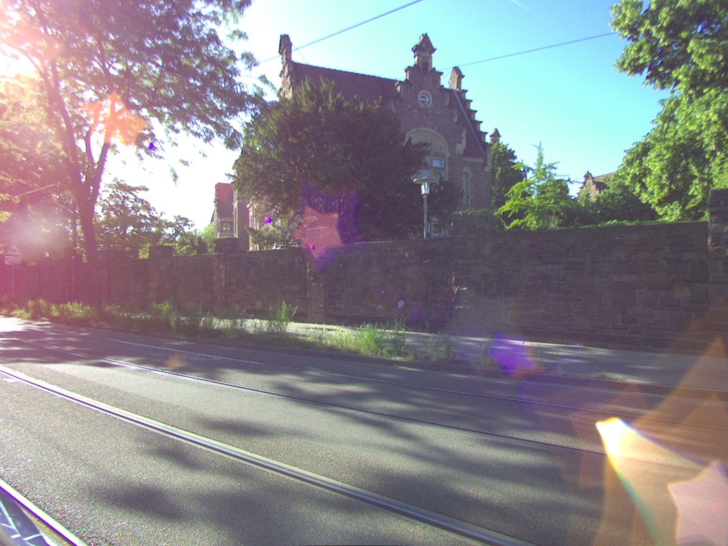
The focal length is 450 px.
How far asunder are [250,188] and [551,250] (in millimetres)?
12797

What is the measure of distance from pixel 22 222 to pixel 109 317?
2852 centimetres

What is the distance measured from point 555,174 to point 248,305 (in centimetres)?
3967

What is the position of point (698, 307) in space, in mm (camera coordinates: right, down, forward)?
(5783, 578, 7966)

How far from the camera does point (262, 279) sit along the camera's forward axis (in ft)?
49.2

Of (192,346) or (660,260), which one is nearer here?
(660,260)

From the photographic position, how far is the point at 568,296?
925cm

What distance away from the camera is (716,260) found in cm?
777

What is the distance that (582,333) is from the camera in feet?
29.6

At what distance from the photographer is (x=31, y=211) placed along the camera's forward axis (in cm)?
3784

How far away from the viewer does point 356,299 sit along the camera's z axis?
12.5m

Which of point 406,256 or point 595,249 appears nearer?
point 595,249

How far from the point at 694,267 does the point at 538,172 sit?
133 feet

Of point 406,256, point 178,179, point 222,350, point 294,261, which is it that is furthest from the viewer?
point 178,179

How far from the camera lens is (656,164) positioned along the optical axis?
1487cm

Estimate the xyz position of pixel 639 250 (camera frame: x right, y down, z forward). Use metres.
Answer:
(5.09, -0.40, 8.48)

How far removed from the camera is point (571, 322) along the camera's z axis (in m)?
9.25

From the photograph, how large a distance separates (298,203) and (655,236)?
1272 centimetres

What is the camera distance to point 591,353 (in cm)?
816

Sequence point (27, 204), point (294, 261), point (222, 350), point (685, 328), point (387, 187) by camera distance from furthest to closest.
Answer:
point (27, 204), point (387, 187), point (294, 261), point (222, 350), point (685, 328)

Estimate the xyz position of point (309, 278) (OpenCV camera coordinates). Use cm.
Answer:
(-162, 15, 1353)

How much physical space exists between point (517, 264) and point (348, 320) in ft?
16.0

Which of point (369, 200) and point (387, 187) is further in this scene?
point (369, 200)
